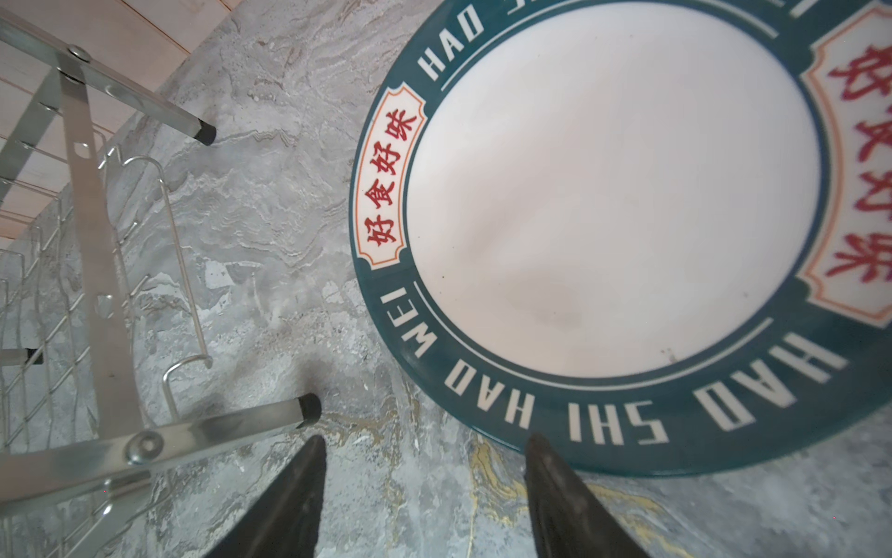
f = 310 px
In a per-half count of items, which half's total, right or left, does the lettered plate near <620, 190> add to?
A) left B) right
-> B
Would the lettered plate near <620, 190> appear on the right or left if this photo were shown unmirrored?
A) left B) right
-> B
